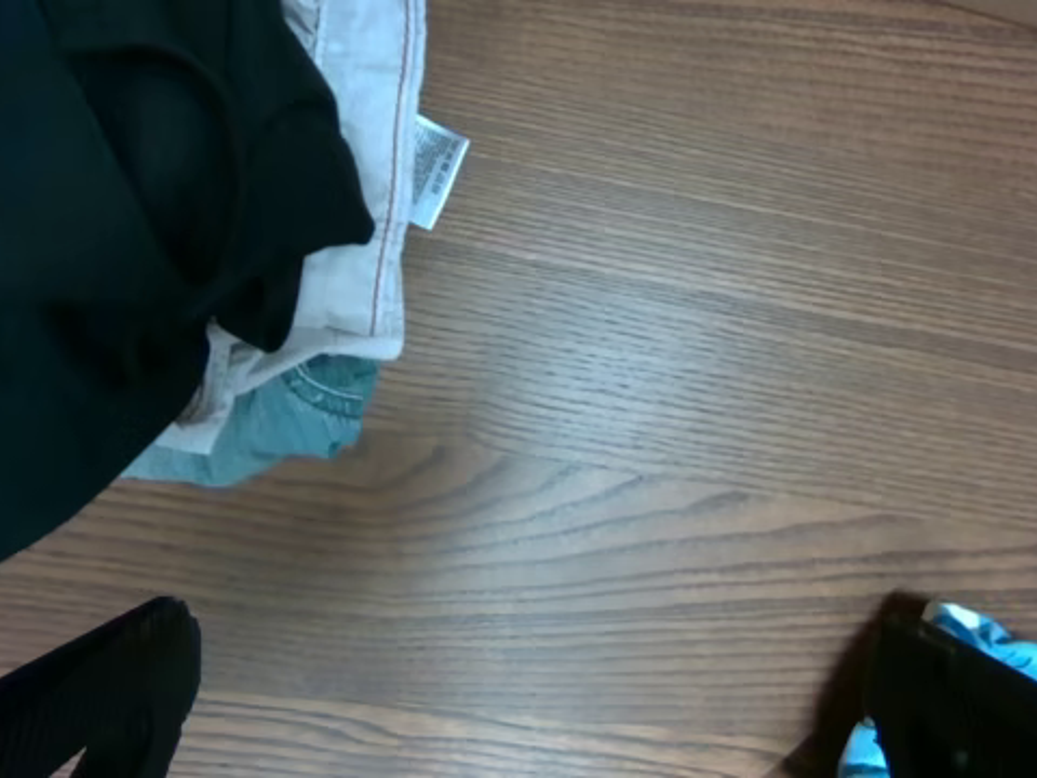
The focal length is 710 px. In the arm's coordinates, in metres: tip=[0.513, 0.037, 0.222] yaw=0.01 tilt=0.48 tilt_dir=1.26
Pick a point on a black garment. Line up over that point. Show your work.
Black garment: at (100, 176)
Spot straight below the gripper: (455, 461)
Offset right in the picture ≈ -0.089 m
Offset up in the picture ≈ 0.083 m
Picture right, in the arm's axes = (cos(yaw), sin(yaw)) = (cos(0.01), sin(0.01)) = (1.000, 0.010)
Picture up, in the arm's axes = (-sin(yaw), cos(yaw)) = (-0.010, 1.000)
Move = offset right × picture right + offset up × picture up = -0.089 × (1.000, 0.010) + 0.083 × (-0.010, 1.000) = (-0.090, 0.082) m
Goal = tip + move = (0.513, 0.037) + (-0.090, 0.082) = (0.423, 0.119) m
Length of the move = √((-0.090)² + 0.082²) = 0.122 m
Lined up before moving (within 0.02 m)? 0.122 ≥ 0.02, so no
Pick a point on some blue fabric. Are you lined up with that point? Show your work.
Blue fabric: at (299, 420)
Spot straight below the gripper: (455, 461)
Offset right in the picture ≈ -0.060 m
Offset up in the picture ≈ 0.022 m
Picture right, in the arm's axes = (cos(yaw), sin(yaw)) = (cos(0.01), sin(0.01)) = (1.000, 0.010)
Picture up, in the arm's axes = (-sin(yaw), cos(yaw)) = (-0.010, 1.000)
Move = offset right × picture right + offset up × picture up = -0.060 × (1.000, 0.010) + 0.022 × (-0.010, 1.000) = (-0.060, 0.021) m
Goal = tip + move = (0.513, 0.037) + (-0.060, 0.021) = (0.453, 0.058) m
Length of the move = √((-0.060)² + 0.021²) = 0.064 m
Lined up (within 0.02 m)? 0.064 ≥ 0.02, so no
